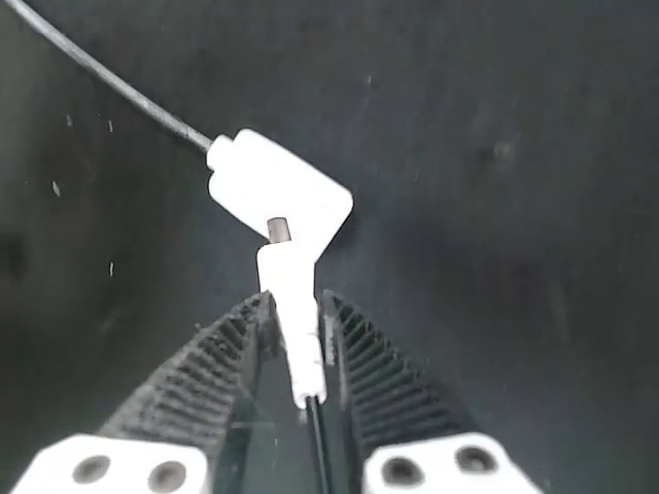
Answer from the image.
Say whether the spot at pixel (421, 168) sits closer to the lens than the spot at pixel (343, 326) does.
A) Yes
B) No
B
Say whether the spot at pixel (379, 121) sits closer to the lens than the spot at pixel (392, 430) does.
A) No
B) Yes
A
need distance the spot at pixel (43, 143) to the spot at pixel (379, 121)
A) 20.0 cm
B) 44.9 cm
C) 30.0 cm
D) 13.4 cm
D
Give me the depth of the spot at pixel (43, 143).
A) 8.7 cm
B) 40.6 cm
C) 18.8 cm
C
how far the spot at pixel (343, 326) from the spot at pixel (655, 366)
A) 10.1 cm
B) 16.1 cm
B
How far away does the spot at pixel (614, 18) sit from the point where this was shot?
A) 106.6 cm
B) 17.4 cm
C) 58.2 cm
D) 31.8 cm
B
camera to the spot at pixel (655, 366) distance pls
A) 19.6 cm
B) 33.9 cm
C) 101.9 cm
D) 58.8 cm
A
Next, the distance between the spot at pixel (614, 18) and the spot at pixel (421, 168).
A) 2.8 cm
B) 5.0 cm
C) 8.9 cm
C
